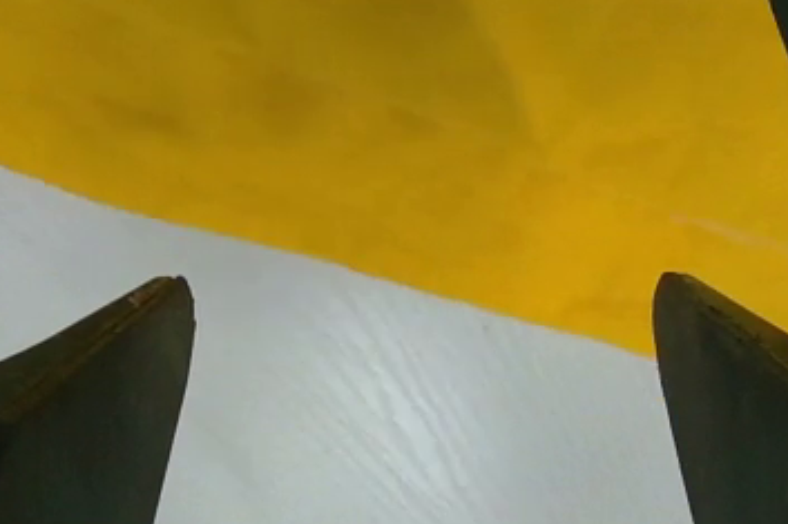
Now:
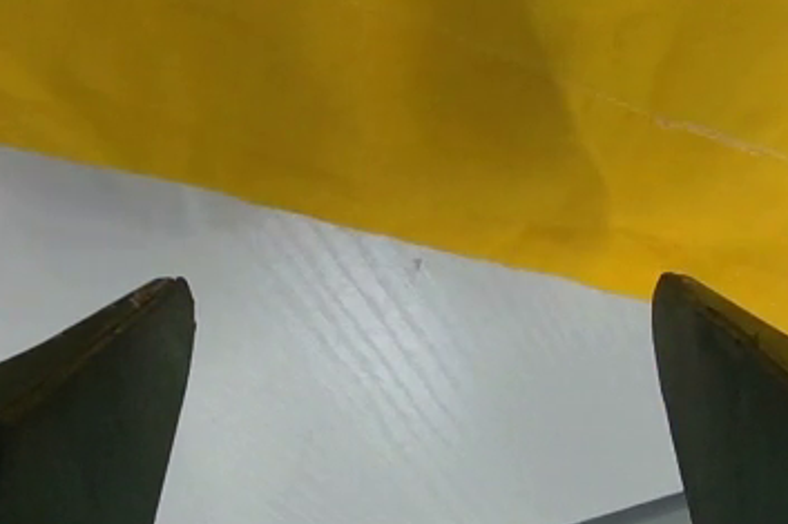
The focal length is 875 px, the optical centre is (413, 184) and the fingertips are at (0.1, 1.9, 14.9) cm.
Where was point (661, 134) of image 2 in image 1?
[670, 225]
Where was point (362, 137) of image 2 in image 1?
[395, 207]
